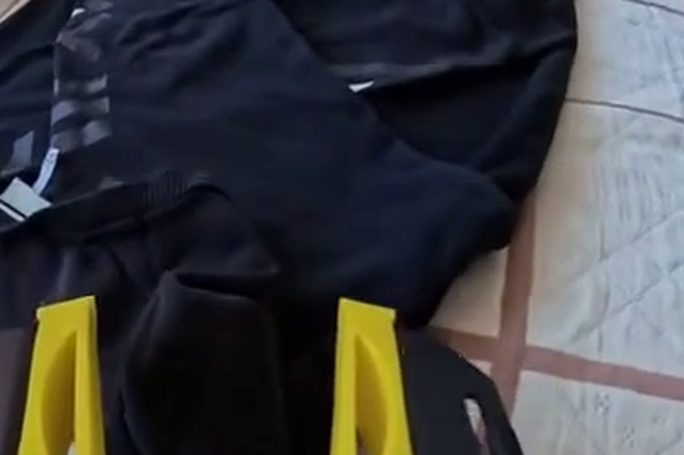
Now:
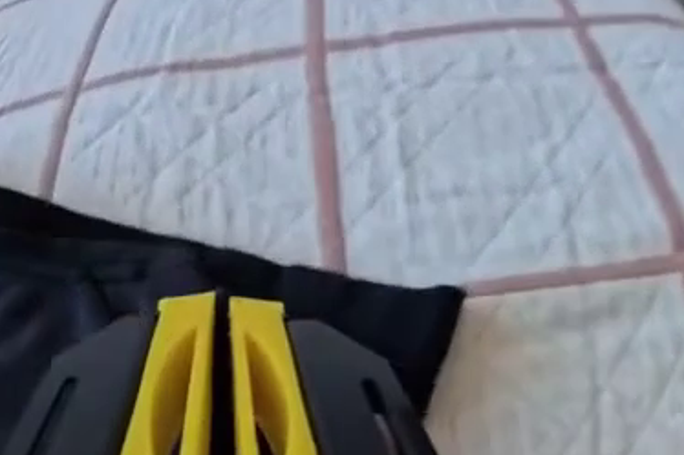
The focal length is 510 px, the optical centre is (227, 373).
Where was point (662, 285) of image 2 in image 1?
out of view
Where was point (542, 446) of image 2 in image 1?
[649, 207]
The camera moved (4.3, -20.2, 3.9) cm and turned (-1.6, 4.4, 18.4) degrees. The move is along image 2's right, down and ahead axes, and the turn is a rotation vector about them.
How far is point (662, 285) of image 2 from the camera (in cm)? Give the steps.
In image 1: out of view, so can't triangulate
Depth by eye ≈ 19.9 cm
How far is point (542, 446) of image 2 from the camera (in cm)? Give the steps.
In image 1: (649, 207)
Lens distortion: too large to triangulate
Depth by eye ≈ 19.7 cm
